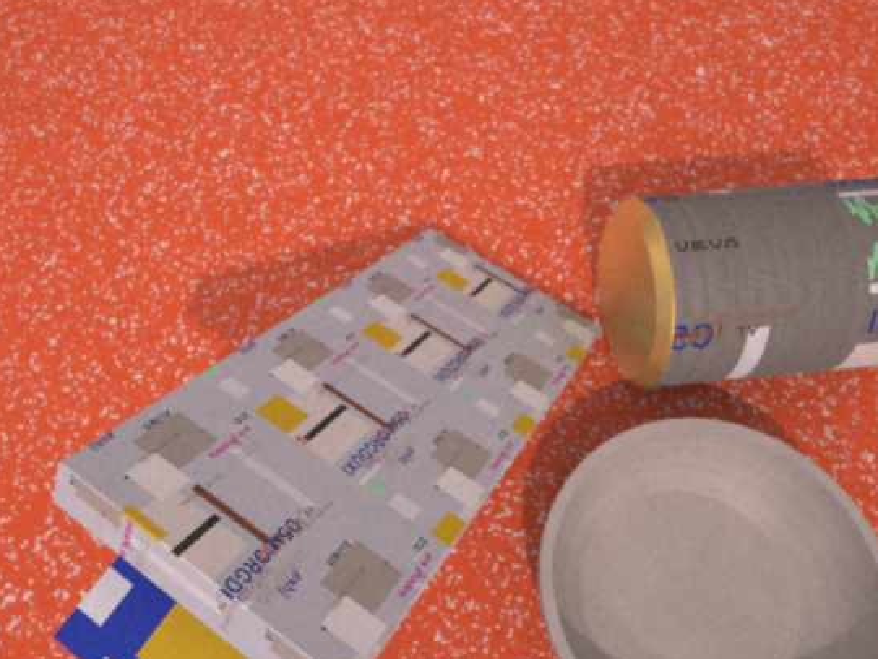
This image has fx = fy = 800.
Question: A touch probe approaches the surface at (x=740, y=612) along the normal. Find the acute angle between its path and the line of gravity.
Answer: Approx. 0°.

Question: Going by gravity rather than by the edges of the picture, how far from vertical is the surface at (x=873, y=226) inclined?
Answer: Approx. 90°.

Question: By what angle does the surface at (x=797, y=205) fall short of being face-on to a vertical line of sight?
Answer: Approx. 20°.

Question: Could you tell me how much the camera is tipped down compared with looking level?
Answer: Approx. 65°.

